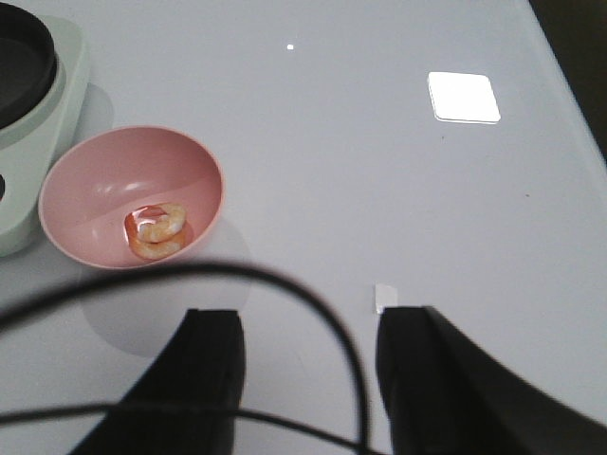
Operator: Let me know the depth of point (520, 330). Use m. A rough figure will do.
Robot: around 0.38 meters
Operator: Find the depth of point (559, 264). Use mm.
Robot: around 423 millimeters
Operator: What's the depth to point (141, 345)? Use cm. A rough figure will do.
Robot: around 35 centimeters
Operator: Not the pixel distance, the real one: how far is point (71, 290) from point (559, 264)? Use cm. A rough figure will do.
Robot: around 42 centimeters
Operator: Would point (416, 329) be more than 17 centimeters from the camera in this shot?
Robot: no
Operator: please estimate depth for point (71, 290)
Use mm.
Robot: around 372 millimeters
